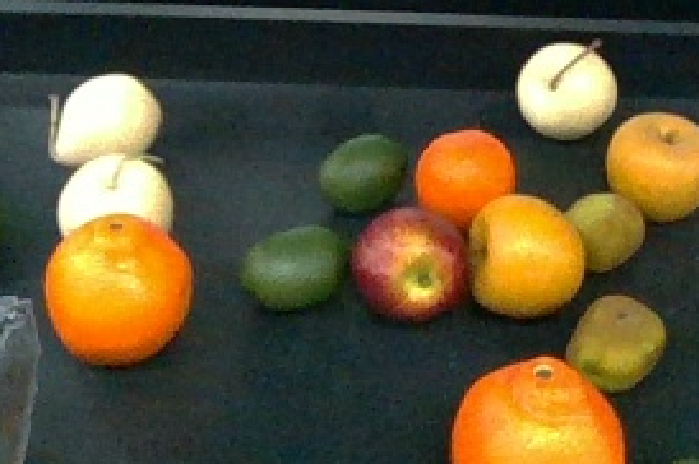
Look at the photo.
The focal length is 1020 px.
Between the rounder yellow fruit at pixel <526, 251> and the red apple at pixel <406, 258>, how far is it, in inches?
3.1 in.
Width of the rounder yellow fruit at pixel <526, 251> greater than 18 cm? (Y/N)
N.
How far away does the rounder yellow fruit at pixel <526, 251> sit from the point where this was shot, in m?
0.676 m.
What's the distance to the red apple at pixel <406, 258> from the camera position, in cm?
67.7 cm.
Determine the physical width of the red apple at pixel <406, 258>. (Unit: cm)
8.0 cm.
